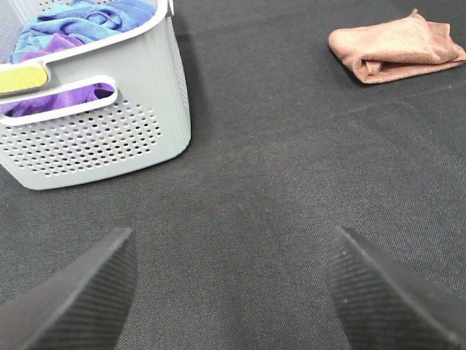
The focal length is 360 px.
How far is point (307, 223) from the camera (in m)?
0.403
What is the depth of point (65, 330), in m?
0.072
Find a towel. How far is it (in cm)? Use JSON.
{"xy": [396, 46], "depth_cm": 54.3}
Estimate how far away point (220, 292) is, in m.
0.364
